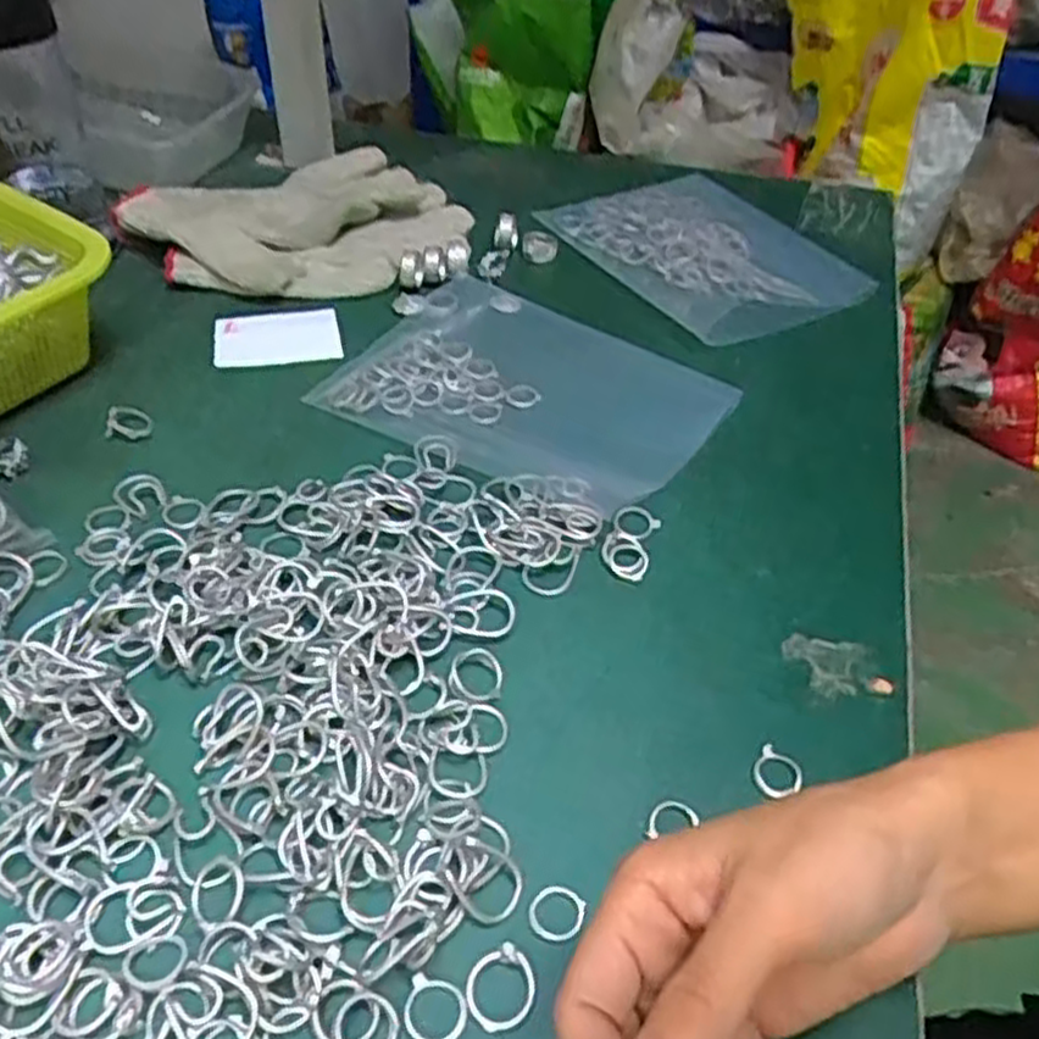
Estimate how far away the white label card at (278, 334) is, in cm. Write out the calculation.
Opposite edges: (213, 345), (340, 333)
Physical size ≈ 7.8 cm
Apparent size = √((340 - 213)² + (345 - 333)²) = 128 px
Focal length ≈ 930 px
Distance = focal length × physical size / apparent size = 930 × 7.8 / 128 = 56.7 cm
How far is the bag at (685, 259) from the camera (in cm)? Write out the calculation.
Opposite edges: (535, 213), (876, 287)
Physical size ≈ 23.9 cm
Apparent size = √((876 - 535)² + (287 - 213)²) = 349 px
Distance = focal length × physical size / apparent size = 930 × 23.9 / 349 = 63.7 cm
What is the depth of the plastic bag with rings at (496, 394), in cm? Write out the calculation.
Opposite edges: (305, 403), (739, 392)
Physical size ≈ 24.5 cm
Apparent size = √((739 - 305)² + (403 - 392)²) = 434 px
Distance = focal length × physical size / apparent size = 930 × 24.5 / 434 = 52.5 cm
